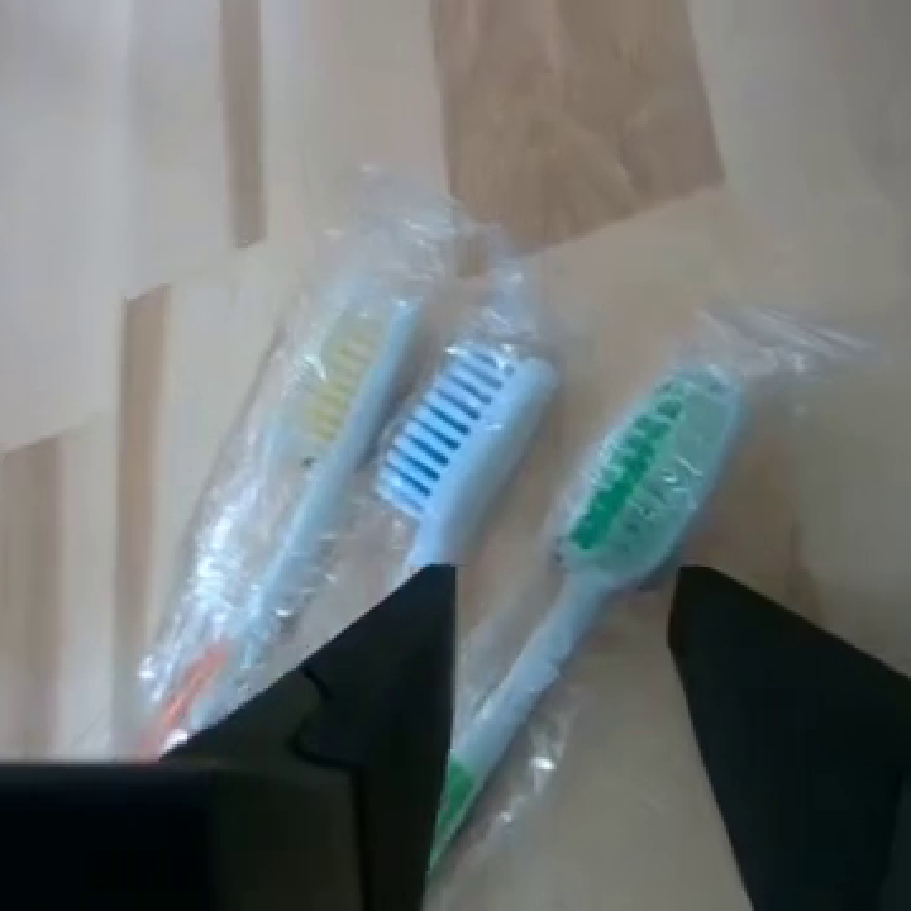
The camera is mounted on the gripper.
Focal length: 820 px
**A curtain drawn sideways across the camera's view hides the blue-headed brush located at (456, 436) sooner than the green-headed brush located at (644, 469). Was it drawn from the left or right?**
left

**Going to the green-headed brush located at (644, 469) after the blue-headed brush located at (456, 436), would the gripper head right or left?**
right

